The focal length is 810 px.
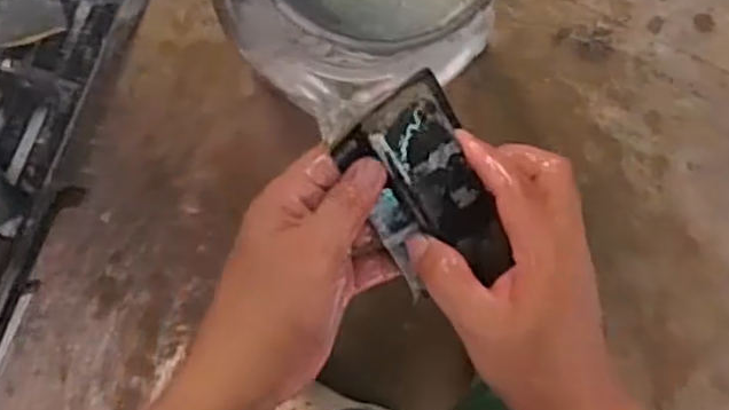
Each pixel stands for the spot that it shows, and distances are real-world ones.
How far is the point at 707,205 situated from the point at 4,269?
1171mm

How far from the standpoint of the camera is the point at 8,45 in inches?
22.22

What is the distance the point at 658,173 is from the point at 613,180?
7.6 centimetres

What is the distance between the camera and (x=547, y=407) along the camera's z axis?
0.397 metres

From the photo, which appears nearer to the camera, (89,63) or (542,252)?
(542,252)

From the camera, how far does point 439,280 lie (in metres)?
0.409

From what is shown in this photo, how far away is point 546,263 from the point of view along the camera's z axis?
399 millimetres

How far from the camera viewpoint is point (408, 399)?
57.90 inches

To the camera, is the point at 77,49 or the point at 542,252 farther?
the point at 77,49

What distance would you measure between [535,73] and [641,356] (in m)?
0.557

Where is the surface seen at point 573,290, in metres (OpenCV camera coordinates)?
(0.106, 0.043, 0.406)

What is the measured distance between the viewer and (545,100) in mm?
1389

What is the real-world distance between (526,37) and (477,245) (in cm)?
101.4

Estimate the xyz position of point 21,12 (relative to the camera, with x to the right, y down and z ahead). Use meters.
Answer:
(-0.230, -0.131, 0.560)

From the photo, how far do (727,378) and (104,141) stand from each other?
1132 mm

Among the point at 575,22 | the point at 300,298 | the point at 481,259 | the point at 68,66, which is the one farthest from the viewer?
the point at 575,22

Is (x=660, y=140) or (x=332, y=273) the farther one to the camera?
(x=660, y=140)

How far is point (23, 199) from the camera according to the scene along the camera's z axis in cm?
57.1

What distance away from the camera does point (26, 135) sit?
0.571 metres

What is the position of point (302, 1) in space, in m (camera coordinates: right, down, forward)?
(-0.055, -0.183, 0.724)

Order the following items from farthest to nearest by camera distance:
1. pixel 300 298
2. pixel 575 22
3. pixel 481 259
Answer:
pixel 575 22, pixel 481 259, pixel 300 298

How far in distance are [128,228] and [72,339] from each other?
196 millimetres

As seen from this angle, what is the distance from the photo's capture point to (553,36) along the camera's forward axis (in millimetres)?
1358
